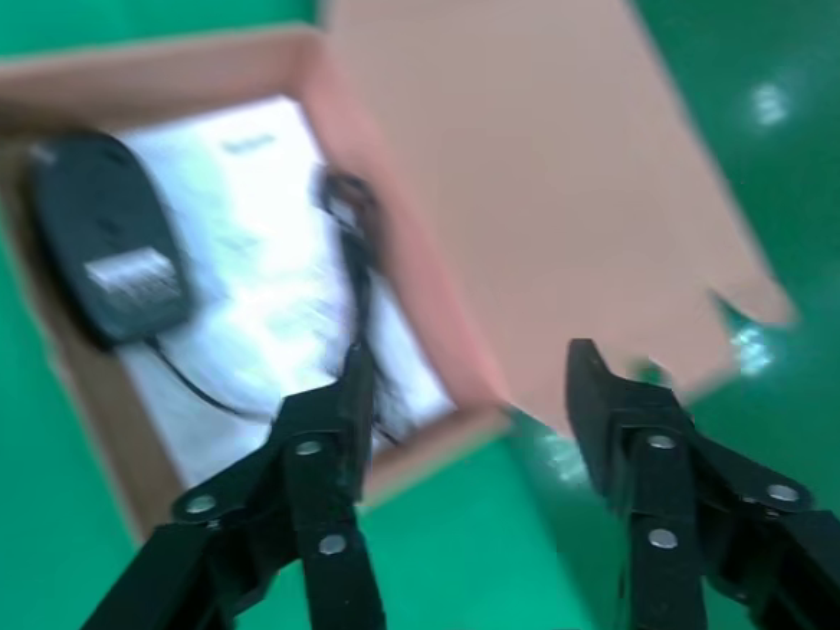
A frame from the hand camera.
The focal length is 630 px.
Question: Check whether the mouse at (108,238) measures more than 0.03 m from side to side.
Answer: yep

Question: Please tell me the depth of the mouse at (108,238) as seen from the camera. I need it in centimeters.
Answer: 29

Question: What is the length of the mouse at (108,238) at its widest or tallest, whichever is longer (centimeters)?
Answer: 10

